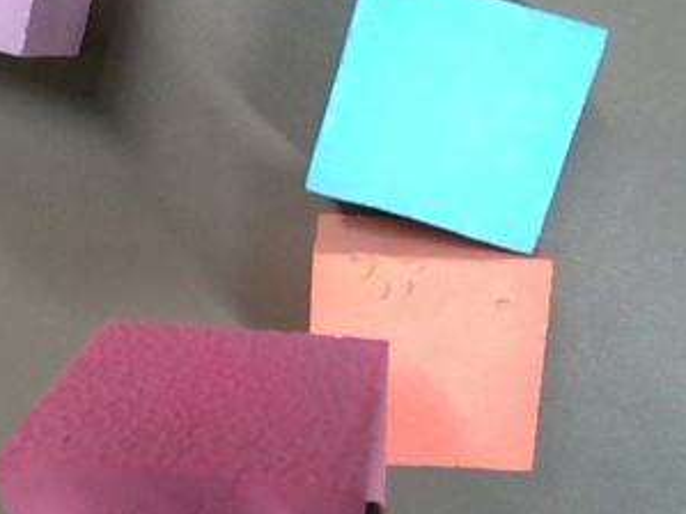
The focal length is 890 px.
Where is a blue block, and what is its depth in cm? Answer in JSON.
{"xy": [462, 86], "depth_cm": 22.1}
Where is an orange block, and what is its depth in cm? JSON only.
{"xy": [462, 308], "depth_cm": 23.3}
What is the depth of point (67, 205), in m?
0.30
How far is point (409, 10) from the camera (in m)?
0.22
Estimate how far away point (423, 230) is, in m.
0.26
